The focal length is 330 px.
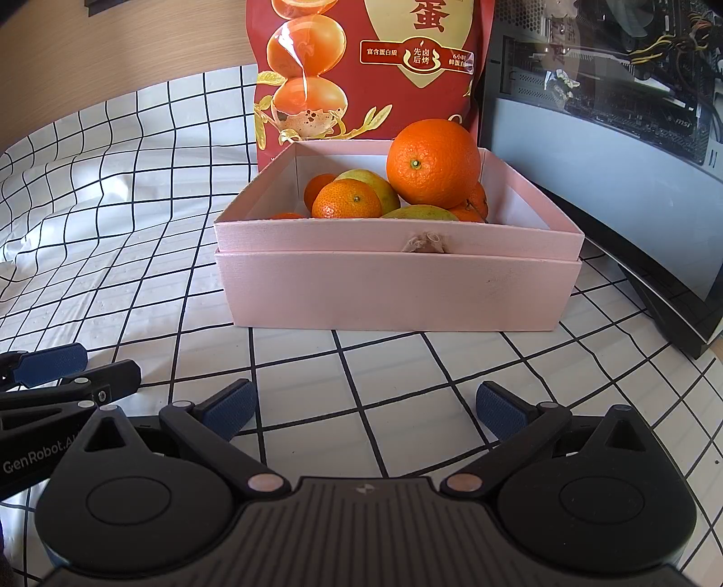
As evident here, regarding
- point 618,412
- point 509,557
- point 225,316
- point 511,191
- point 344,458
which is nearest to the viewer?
point 509,557

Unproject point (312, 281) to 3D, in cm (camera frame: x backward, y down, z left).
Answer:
(-17.1, -1.1, 2.6)

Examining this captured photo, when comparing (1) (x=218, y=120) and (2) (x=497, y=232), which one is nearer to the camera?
(2) (x=497, y=232)

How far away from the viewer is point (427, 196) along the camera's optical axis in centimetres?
21.2

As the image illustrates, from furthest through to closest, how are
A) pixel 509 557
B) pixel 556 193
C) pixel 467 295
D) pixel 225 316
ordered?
pixel 556 193
pixel 225 316
pixel 467 295
pixel 509 557

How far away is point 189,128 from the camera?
346mm

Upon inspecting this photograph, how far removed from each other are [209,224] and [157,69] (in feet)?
0.772

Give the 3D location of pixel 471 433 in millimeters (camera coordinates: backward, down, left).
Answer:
(-139, 58, -48)

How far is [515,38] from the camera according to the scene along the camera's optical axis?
0.993 feet

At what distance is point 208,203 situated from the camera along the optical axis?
1.146ft

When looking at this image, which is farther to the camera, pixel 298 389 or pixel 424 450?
pixel 298 389

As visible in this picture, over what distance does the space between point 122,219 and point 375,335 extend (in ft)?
1.052

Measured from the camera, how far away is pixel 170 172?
32.1cm

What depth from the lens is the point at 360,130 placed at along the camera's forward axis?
305mm

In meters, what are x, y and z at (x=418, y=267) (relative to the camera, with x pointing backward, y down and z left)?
(-0.164, -0.017, -0.027)

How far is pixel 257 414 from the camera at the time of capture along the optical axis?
14.7 centimetres

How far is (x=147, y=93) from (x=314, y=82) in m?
0.227

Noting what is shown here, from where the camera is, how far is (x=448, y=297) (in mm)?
175

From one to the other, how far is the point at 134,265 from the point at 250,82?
0.259 meters

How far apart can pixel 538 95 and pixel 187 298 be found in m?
0.436

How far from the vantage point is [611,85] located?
0.202 metres

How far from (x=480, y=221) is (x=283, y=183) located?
0.161 m
